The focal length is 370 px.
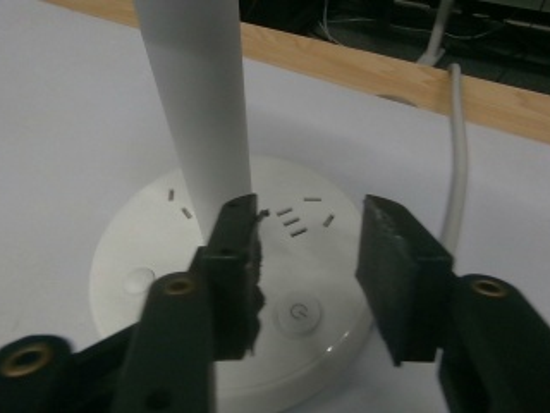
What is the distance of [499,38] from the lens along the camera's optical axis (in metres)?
1.463

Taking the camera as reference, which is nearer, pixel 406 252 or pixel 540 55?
pixel 406 252

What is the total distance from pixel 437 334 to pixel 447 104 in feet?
0.906

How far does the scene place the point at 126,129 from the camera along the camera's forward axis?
257mm

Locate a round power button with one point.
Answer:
(298,314)

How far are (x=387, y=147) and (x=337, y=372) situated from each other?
15.4cm

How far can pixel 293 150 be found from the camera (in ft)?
0.785

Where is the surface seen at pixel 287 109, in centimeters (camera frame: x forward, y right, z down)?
(26.8, 0.9, -7.0)

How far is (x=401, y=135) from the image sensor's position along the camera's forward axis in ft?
0.814

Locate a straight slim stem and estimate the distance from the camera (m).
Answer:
[196,104], 0.096 m

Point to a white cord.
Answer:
(458,147)

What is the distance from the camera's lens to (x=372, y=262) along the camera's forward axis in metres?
0.092

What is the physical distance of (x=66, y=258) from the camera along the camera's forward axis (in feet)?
0.618

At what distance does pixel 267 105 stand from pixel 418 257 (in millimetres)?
220

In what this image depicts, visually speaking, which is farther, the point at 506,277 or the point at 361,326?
the point at 506,277

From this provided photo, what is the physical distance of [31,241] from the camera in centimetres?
19.6

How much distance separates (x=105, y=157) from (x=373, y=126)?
17.8 cm

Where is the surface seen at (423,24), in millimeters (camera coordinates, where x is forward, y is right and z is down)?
(1607, 642, -784)

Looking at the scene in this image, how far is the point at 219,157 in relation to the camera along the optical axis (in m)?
0.108

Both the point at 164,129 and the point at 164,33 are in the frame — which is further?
the point at 164,129
